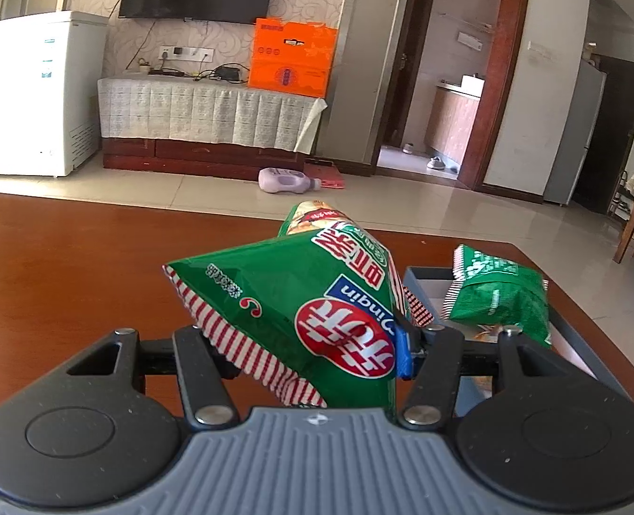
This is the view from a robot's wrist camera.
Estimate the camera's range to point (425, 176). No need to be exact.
265 centimeters
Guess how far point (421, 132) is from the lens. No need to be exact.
356 centimeters
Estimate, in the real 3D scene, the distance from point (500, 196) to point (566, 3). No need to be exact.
190 centimeters
